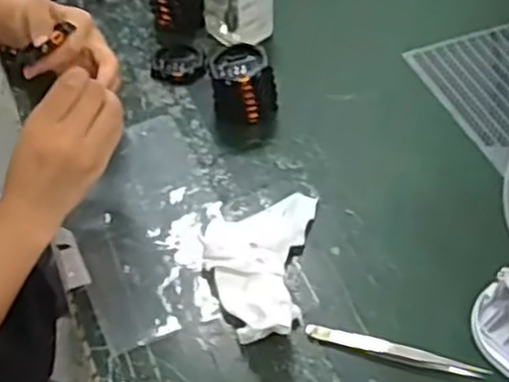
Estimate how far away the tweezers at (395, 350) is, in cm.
50.6
